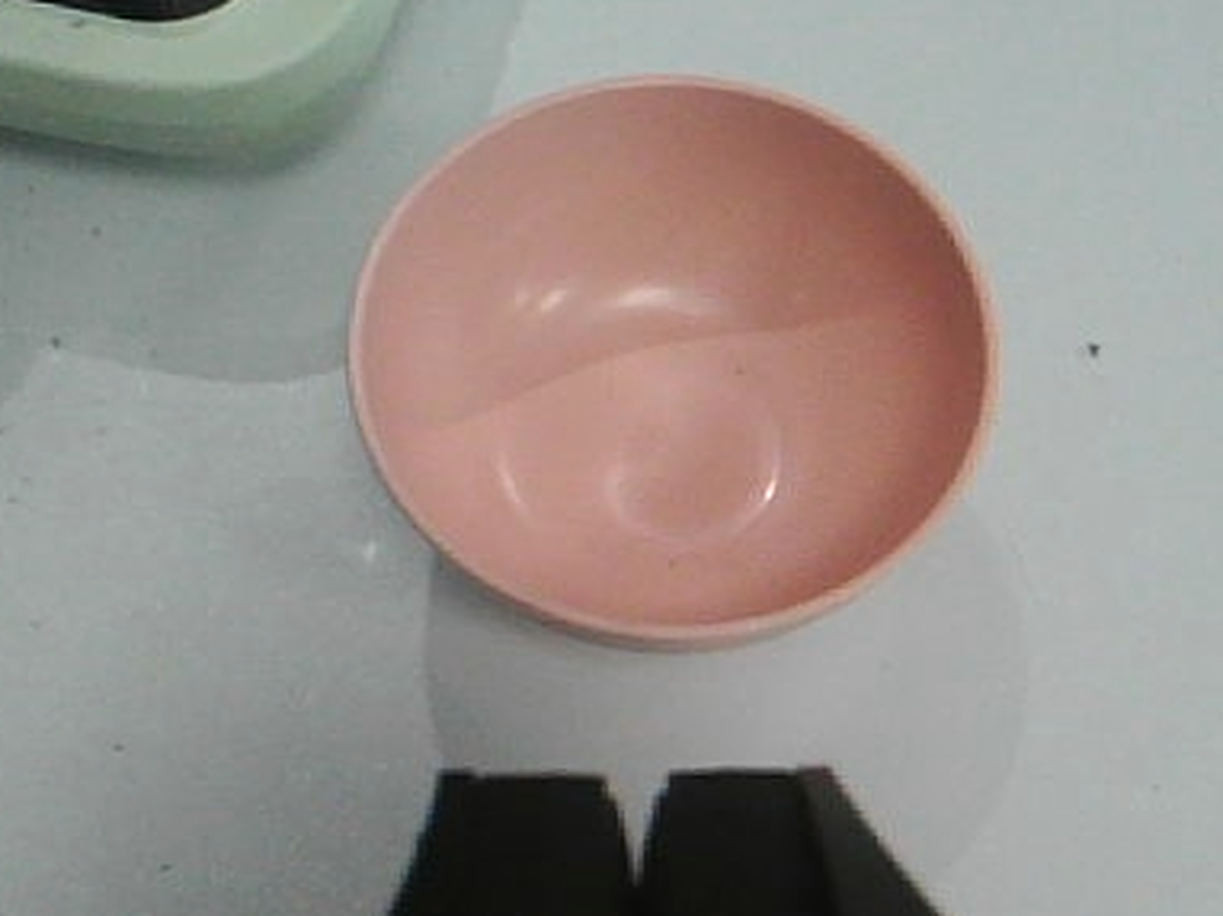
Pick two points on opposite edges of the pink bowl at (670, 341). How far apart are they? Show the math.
Real span ≈ 12.8 cm
Edges: (461, 566), (878, 149)
Span in the image = √((878 − 461)² + (566 − 149)²) = 590 px
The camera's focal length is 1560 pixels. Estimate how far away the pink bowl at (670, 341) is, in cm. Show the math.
Depth = focal length × real span / span in the image = 1560 × 12.8 / 590 = 33.8 cm
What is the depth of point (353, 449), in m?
0.37
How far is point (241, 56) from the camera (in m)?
0.35
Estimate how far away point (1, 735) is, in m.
0.34
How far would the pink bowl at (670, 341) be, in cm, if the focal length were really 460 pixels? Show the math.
Depth = focal length × real span / span in the image = 460 × 12.8 / 590 = 10.0 cm
